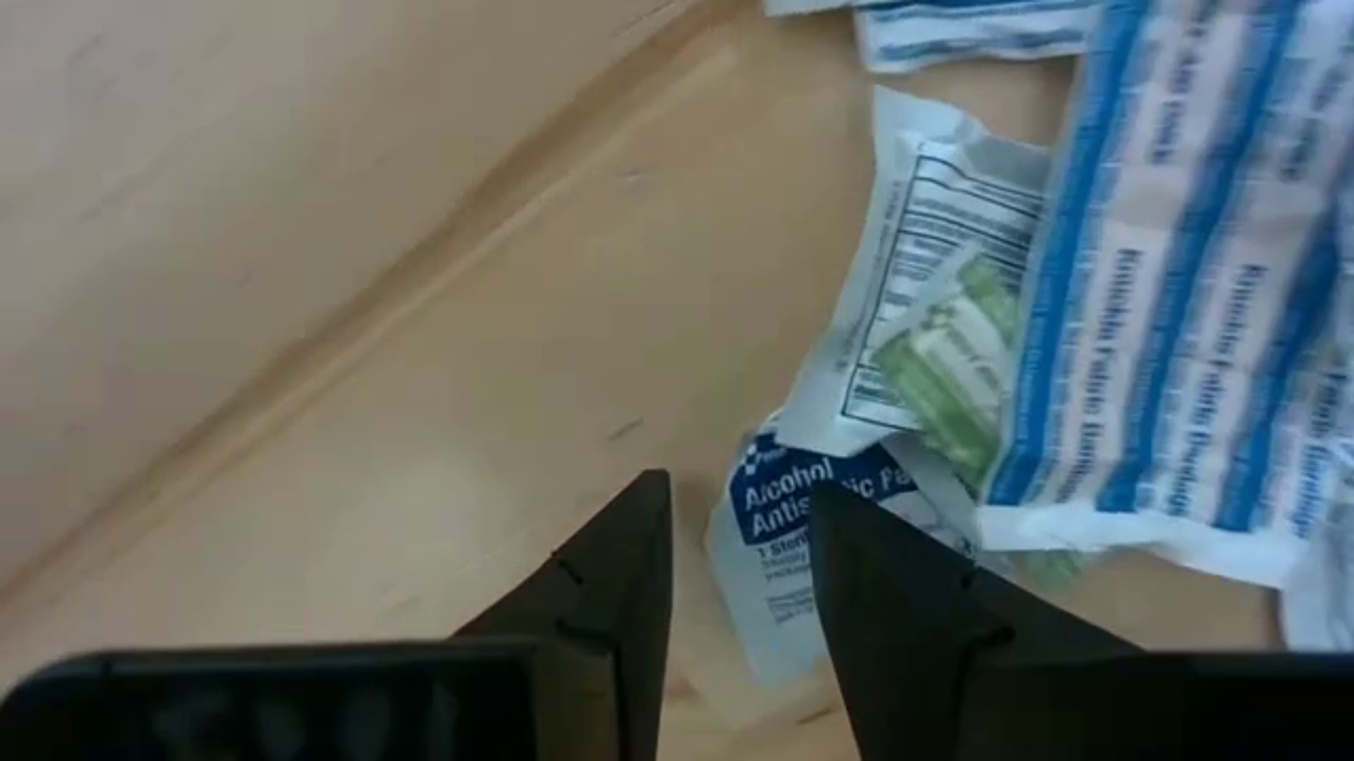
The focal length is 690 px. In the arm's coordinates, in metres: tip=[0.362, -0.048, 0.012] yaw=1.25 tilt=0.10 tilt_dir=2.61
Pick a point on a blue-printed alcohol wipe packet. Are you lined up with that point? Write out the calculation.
Blue-printed alcohol wipe packet: pixel (758, 518)
Spot straight below the gripper: (743, 497)
Error right in the picture ~ 0.003 m
Error up in the picture ~ -0.004 m
Picture right, in the arm's axes = (cos(yaw), sin(yaw)) = (cos(1.25), sin(1.25)) = (0.315, 0.949)
Picture up, in the arm's axes = (-sin(yaw), cos(yaw)) = (-0.949, 0.315)
Move = error right * picture right + error up * picture up = 0.003 * (0.315, 0.949) + (-0.004) * (-0.949, 0.315) = (0.005, 0.002) m
Target = tip + move = (0.362, -0.048) + (0.005, 0.002) = (0.367, -0.046) m
Length of the move = sqrt(0.005**2 + 0.002**2) = 0.005 m
Lined up (within 0.02 m)? 0.005 < 0.02, so yes
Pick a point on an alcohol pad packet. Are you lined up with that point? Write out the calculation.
Alcohol pad packet: pixel (961, 178)
Spot straight below the gripper: (743, 497)
Error right in the picture ~ 0.029 m
Error up in the picture ~ 0.050 m
Picture right, in the arm's axes = (cos(yaw), sin(yaw)) = (cos(1.25), sin(1.25)) = (0.315, 0.949)
Picture up, in the arm's axes = (-sin(yaw), cos(yaw)) = (-0.949, 0.315)
Move = error right * picture right + error up * picture up = 0.029 * (0.315, 0.949) + 0.050 * (-0.949, 0.315) = (-0.038, 0.043) m
Target = tip + move = (0.362, -0.048) + (-0.038, 0.043) = (0.324, -0.005) m
Length of the move = sqrt((-0.038)**2 + 0.043**2) = 0.057 m
Lined up (within 0.02 m)? 0.057 >= 0.02, so no
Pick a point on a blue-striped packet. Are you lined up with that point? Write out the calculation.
Blue-striped packet: pixel (1168, 425)
Spot straight below the gripper: (743, 497)
Error right in the picture ~ 0.061 m
Error up in the picture ~ 0.015 m
Picture right, in the arm's axes = (cos(yaw), sin(yaw)) = (cos(1.25), sin(1.25)) = (0.315, 0.949)
Picture up, in the arm's axes = (-sin(yaw), cos(yaw)) = (-0.949, 0.315)
Move = error right * picture right + error up * picture up = 0.061 * (0.315, 0.949) + 0.015 * (-0.949, 0.315) = (0.005, 0.063) m
Target = tip + move = (0.362, -0.048) + (0.005, 0.063) = (0.367, 0.015) m
Length of the move = sqrt(0.005**2 + 0.063**2) = 0.063 m
Lined up (within 0.02 m)? 0.063 >= 0.02, so no
